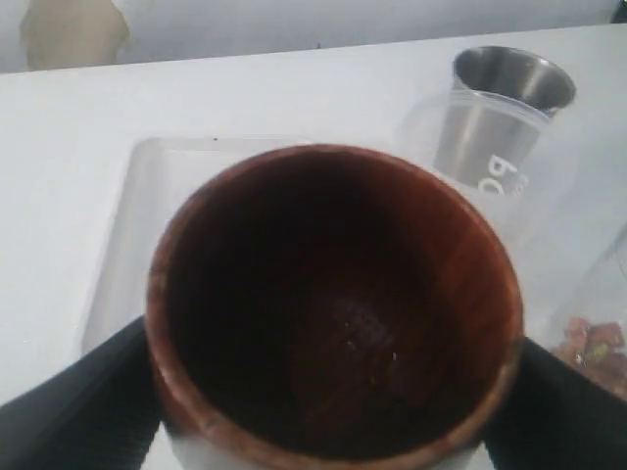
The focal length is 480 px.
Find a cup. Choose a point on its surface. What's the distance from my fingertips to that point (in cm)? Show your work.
Where the fingertips would meet: at (318, 341), depth ~ 12.0 cm
Cup: at (334, 315), depth ~ 14.0 cm
Ahead = object depth - fingertip depth = 14.0 - 12.0 = 2.0 cm
Right of the fingertips ~ 0.5 cm
Down from the fingertips ~ -0.2 cm
Straight-line distance = sqrt(ahead**2 + right**2 + down**2) = sqrt(2.0**2 + 0.5**2 + (-0.2)**2) = 2.1 cm
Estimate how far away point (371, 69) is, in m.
0.614
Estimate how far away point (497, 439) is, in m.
0.102
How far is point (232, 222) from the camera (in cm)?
10.7
